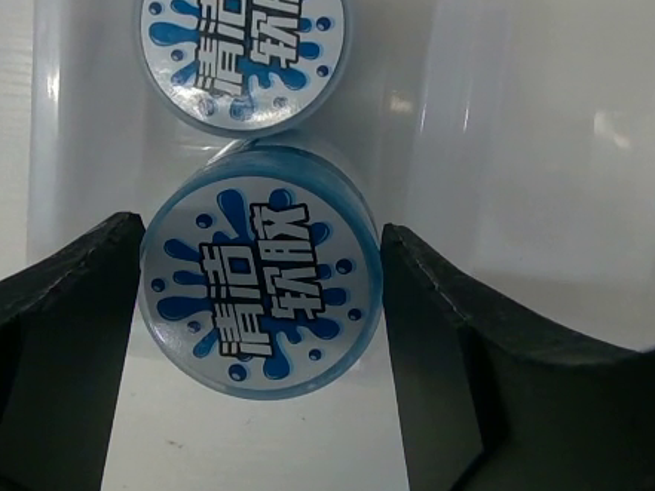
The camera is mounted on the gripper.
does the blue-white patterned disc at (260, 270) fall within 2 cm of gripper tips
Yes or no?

Yes

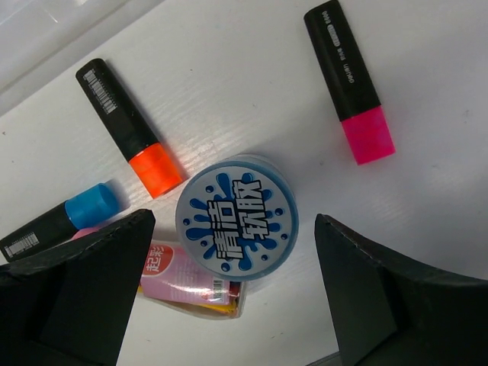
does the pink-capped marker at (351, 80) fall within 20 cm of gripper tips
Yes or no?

Yes

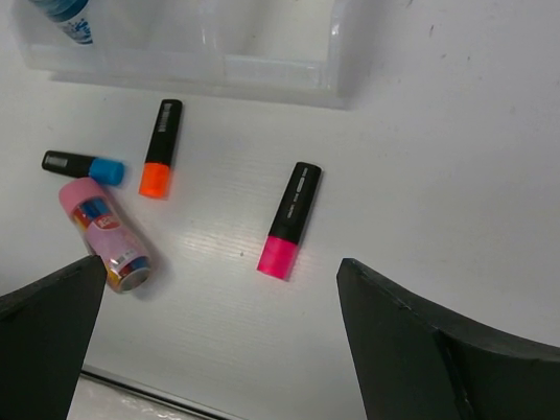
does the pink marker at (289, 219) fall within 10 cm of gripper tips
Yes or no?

No

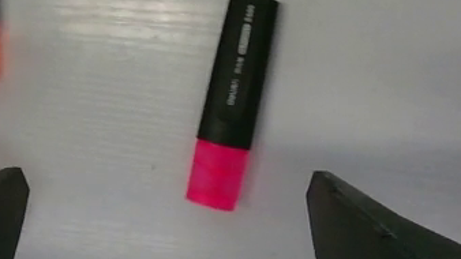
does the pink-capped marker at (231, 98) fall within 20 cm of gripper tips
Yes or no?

Yes

